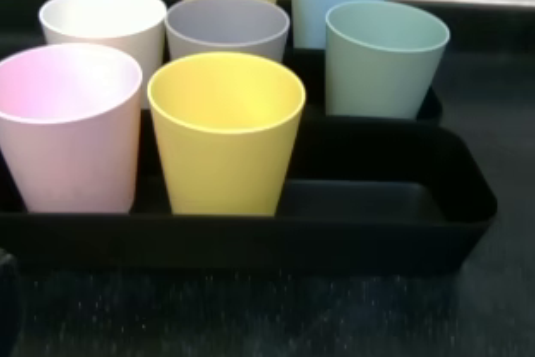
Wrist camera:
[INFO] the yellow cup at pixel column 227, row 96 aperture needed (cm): 6
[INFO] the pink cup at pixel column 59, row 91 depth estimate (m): 0.29
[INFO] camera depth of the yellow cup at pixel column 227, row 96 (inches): 12
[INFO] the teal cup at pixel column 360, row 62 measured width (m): 0.07
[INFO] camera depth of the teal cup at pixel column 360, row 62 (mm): 320
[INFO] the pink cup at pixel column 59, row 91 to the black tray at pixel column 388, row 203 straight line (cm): 20
